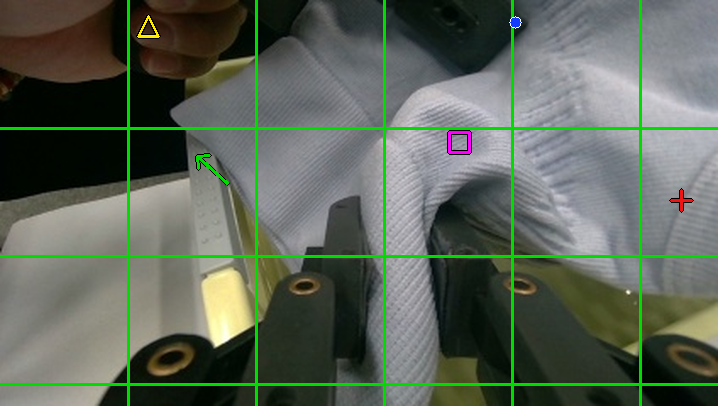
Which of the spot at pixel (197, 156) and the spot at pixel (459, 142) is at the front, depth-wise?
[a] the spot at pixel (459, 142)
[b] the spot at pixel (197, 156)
a
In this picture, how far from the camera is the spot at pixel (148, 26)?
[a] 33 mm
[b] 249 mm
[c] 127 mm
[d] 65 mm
c
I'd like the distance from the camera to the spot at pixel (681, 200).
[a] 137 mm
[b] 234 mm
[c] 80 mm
c
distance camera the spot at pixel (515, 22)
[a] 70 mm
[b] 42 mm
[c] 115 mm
c
